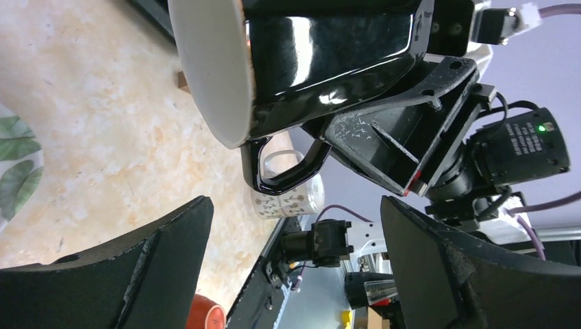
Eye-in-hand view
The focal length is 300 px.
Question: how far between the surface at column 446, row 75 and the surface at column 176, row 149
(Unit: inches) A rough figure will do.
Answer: ~13 in

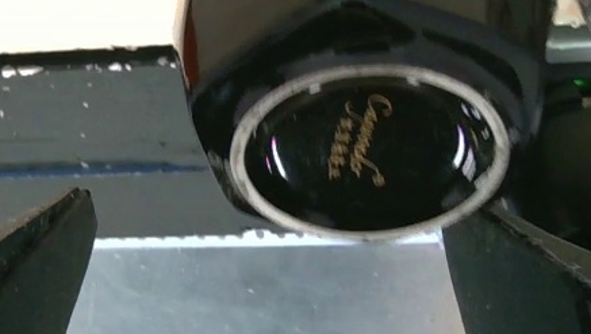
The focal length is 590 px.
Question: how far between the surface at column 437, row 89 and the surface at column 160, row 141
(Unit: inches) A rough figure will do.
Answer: ~8 in

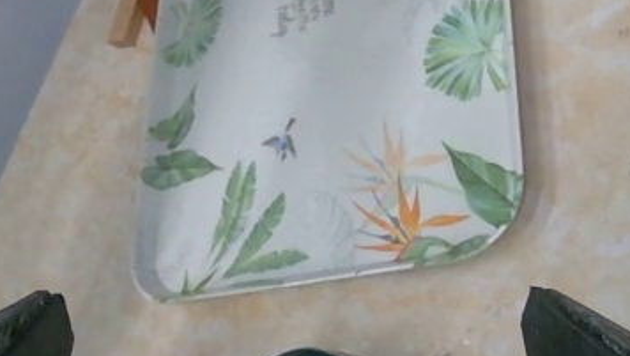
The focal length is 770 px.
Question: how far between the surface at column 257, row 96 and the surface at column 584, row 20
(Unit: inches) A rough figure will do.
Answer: ~9 in

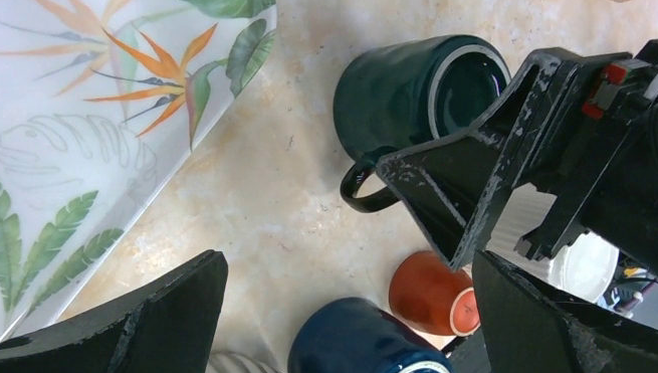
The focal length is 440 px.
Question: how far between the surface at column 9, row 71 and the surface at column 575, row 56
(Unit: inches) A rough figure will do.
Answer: ~10 in

